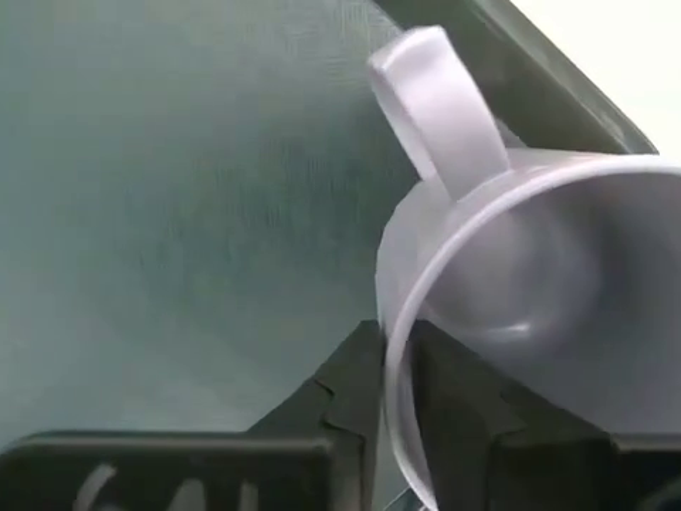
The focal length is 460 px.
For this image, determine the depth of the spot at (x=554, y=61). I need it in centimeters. 15.5 centimeters
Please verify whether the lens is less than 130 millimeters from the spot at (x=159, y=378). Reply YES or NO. NO
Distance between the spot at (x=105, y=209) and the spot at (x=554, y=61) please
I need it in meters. 0.170 meters
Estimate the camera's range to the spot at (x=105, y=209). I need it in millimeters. 176 millimeters
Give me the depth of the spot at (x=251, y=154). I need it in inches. 6.7 inches
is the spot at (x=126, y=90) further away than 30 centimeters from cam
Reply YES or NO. NO
